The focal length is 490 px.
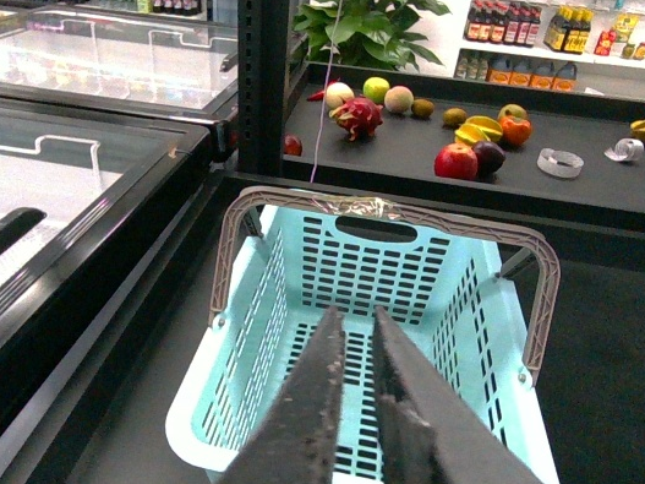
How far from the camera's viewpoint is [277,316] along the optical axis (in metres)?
0.650

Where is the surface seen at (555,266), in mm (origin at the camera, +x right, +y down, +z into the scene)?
(187, 20, 398)

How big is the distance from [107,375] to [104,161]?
0.482m

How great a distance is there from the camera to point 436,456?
6.8 cm

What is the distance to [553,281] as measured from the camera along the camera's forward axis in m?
0.399

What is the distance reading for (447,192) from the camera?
100.3cm

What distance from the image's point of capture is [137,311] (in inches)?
24.77

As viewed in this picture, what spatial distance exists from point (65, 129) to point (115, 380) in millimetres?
542

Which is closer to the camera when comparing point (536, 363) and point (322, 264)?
point (536, 363)

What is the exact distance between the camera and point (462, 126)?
129.4 centimetres

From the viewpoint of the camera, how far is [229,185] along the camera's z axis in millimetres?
930

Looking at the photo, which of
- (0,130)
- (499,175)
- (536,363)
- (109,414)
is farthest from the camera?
(499,175)

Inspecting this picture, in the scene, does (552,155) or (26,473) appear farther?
(552,155)

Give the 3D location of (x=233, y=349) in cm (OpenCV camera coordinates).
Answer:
(-8.5, 10.2, 46.3)

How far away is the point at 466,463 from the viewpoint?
6.8 centimetres

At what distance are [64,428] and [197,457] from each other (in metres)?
0.231

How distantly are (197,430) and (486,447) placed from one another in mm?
353

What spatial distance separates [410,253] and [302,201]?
0.918 feet

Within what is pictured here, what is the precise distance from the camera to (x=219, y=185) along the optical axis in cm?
90.8

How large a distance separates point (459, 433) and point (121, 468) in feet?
1.774

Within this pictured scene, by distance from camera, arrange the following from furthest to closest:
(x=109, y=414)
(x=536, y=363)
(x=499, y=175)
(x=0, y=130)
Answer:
(x=499, y=175) → (x=0, y=130) → (x=109, y=414) → (x=536, y=363)

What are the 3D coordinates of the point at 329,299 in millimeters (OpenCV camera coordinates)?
(10, 83, 715)

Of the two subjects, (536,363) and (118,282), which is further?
(118,282)
